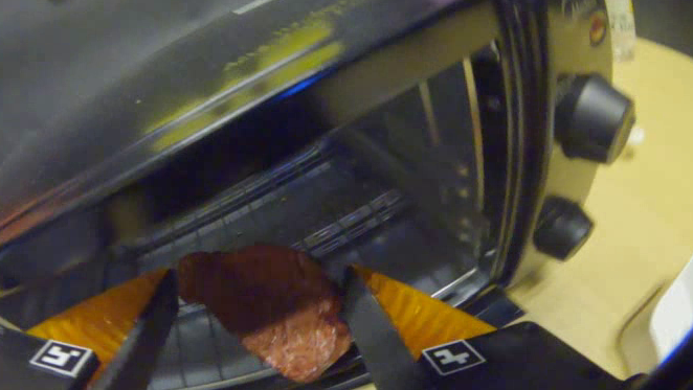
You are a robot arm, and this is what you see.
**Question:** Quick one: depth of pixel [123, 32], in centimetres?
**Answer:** ~32.0 centimetres

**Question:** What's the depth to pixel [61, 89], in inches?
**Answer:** ~12.2 inches

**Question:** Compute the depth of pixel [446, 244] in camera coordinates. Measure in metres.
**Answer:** ~0.179 metres

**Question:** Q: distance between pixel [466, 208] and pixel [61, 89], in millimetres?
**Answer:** ~490 millimetres

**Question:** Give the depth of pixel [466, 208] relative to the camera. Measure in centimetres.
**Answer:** ~15.1 centimetres

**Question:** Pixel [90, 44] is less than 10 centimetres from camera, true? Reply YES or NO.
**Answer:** NO

